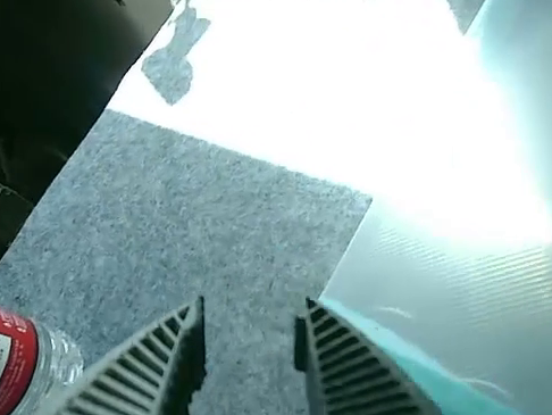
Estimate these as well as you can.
Is the surface at (13, 349) nearer than 0.4 metres to the camera or not? Yes.
How much larger is the depth of the surface at (242, 122) than that of the surface at (420, 113) (m)? Just the number. 0.052
What distance separates the pouch near (478, 288) from the camera (m)? Just the number. 0.191
Please give distance of the pouch near (478, 288) from the surface at (226, 35). (Unit: m) Just the number. 0.228
The surface at (420, 113) is how far from the surface at (242, 122) (m)? Just the number. 0.100
How long would a straight line from the surface at (13, 349) to the surface at (111, 224) be (m)? Just the number. 0.096
